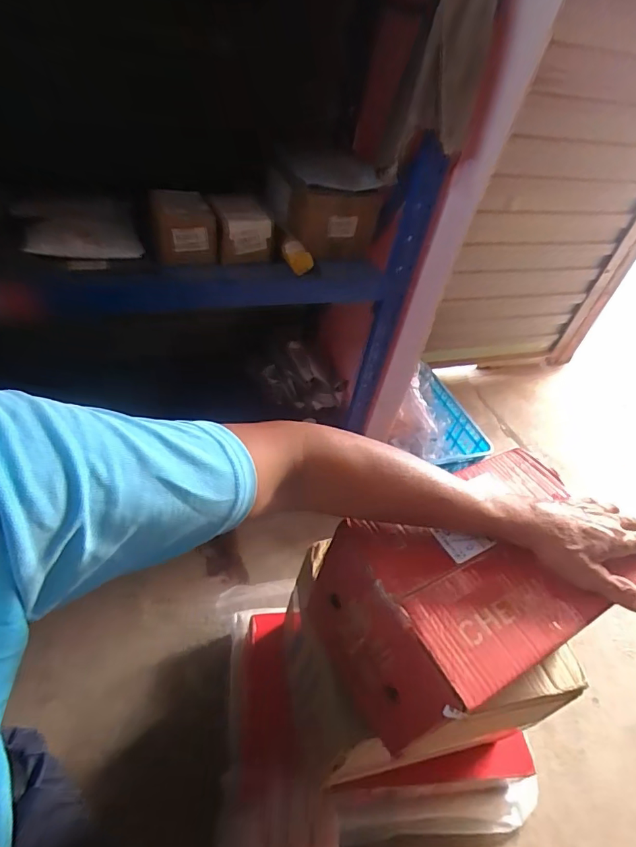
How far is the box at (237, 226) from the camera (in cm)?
86.5
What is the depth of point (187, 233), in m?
0.768
